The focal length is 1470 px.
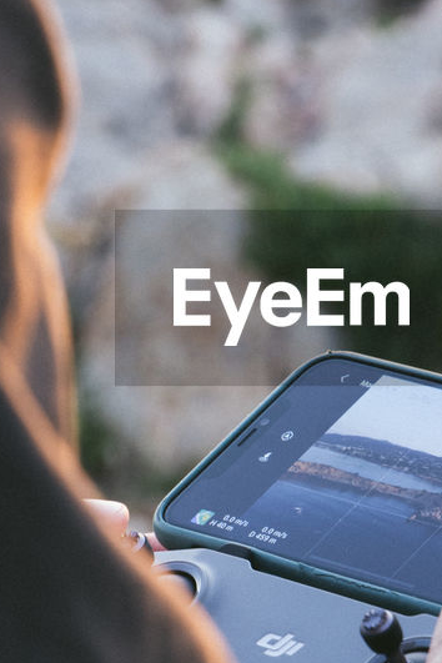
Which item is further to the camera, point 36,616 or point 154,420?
point 154,420

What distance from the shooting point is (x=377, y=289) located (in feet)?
14.6

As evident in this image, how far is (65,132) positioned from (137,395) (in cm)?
383

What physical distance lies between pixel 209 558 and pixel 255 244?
3452 mm

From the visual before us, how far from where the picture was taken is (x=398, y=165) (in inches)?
187

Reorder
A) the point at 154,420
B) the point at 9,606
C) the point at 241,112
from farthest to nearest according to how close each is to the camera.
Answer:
1. the point at 241,112
2. the point at 154,420
3. the point at 9,606

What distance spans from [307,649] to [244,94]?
4709 mm

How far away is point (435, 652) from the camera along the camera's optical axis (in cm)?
85

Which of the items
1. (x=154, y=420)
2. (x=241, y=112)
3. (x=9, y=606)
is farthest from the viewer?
(x=241, y=112)

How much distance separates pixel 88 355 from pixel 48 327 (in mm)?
3981

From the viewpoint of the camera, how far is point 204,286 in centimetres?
467

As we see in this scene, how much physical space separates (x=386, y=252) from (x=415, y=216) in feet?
0.48

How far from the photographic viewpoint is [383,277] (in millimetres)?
4498

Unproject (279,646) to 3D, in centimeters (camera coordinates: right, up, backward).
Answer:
(4, -23, -110)

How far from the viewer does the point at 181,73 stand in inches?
225

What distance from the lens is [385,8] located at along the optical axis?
22.2 ft

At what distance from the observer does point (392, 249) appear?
14.8 ft

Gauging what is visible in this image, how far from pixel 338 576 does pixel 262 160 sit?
370cm

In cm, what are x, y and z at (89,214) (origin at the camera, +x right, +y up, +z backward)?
(-43, 38, -478)

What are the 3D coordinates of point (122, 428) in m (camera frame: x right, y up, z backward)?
(-0.29, -0.28, -4.31)

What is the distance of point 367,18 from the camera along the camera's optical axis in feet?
21.8

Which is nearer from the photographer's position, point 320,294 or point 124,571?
point 124,571

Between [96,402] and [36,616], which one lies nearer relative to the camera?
[36,616]
